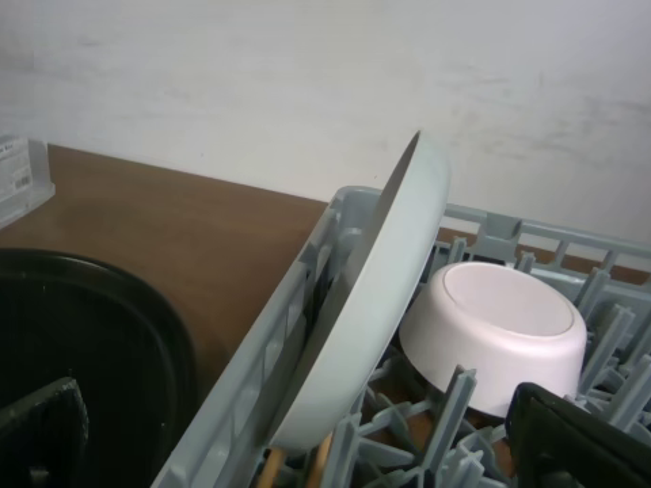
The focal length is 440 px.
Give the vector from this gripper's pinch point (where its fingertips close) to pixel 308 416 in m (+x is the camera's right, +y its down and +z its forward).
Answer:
(0.002, 0.026, 0.060)

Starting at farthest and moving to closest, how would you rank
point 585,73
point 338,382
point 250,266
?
point 585,73, point 250,266, point 338,382

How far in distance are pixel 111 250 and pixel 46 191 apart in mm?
159

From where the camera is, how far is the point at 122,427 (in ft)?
0.89

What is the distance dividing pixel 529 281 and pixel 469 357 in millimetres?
89

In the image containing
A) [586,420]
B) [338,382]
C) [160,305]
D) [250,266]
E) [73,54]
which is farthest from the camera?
[73,54]

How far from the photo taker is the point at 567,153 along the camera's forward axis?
56.0 centimetres

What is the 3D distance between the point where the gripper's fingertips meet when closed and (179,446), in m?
0.09

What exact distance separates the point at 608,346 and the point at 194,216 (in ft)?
1.47

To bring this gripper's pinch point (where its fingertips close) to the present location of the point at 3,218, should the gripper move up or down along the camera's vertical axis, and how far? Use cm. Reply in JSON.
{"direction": "up", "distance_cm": 6.3}

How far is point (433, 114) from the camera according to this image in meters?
0.57

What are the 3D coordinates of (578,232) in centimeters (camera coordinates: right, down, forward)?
(22.0, -1.0, 40.1)

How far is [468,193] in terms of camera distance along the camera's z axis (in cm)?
60.5

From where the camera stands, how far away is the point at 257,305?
16.17 inches

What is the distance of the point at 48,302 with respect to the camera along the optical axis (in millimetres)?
365

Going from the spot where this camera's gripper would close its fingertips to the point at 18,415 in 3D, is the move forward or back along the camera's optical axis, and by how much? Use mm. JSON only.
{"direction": "back", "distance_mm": 25}

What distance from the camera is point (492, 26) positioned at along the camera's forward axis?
0.52 metres

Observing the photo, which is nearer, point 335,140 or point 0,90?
point 335,140

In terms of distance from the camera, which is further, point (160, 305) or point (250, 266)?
point (250, 266)

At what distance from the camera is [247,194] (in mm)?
640

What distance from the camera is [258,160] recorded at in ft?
2.13

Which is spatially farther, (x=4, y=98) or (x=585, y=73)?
(x=4, y=98)

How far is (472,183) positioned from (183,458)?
0.53 meters

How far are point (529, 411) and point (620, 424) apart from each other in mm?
257

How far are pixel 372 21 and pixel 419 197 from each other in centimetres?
44.9

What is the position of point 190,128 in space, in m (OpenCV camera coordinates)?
(-0.205, -0.176, 0.651)

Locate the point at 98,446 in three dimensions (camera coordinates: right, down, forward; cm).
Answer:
(-13.9, 12.5, 25.8)
